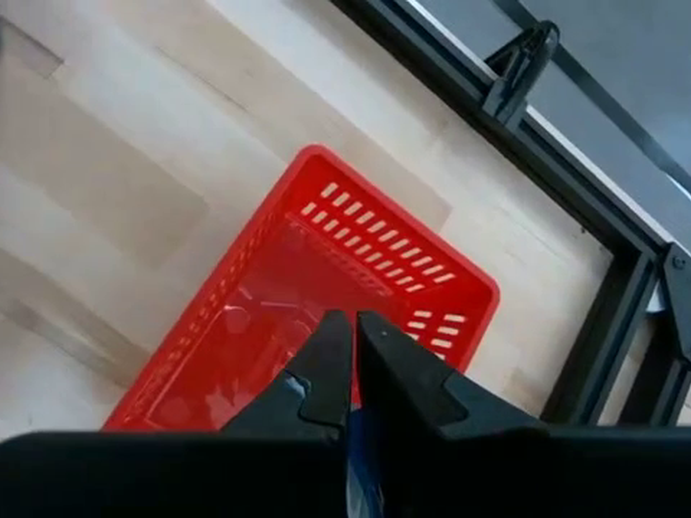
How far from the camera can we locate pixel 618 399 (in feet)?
0.972

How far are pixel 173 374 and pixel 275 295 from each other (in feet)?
0.202

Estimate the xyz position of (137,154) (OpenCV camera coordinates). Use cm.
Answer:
(-10.2, -5.1, 22.3)

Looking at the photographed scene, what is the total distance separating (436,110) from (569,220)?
0.370ft

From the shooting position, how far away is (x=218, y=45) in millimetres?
243

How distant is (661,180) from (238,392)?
1809 millimetres

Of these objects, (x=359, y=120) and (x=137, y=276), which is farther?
(x=359, y=120)

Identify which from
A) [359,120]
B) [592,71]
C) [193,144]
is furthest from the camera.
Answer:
[592,71]

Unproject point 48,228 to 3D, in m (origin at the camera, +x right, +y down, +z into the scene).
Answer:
(-0.136, -0.014, 0.205)

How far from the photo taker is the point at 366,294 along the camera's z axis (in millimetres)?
255

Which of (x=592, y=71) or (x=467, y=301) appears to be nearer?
(x=467, y=301)

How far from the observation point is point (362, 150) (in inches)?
10.44

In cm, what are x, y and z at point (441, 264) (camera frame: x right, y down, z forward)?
(4.4, 0.2, 22.1)

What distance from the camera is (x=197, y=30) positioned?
0.240 metres

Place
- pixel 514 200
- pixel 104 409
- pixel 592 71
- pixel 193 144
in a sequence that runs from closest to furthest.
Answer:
pixel 104 409, pixel 193 144, pixel 514 200, pixel 592 71

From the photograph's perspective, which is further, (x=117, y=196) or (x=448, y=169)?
(x=448, y=169)

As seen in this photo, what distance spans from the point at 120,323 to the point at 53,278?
0.116ft

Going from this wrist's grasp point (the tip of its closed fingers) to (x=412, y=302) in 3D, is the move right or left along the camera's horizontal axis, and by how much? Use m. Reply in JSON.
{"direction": "right", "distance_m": 0.032}

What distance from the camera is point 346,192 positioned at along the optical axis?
0.684ft

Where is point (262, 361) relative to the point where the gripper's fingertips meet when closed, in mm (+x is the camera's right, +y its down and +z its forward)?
(-45, 34, 123)

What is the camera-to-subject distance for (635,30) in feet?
5.451

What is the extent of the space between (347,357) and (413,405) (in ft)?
0.054

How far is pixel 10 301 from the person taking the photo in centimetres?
19.7

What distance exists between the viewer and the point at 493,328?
11.10 inches

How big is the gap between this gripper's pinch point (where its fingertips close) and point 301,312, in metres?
0.135

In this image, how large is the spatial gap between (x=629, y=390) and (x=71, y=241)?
328 millimetres

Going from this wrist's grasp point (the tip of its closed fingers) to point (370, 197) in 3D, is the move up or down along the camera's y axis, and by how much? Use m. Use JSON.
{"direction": "up", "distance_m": 0.044}
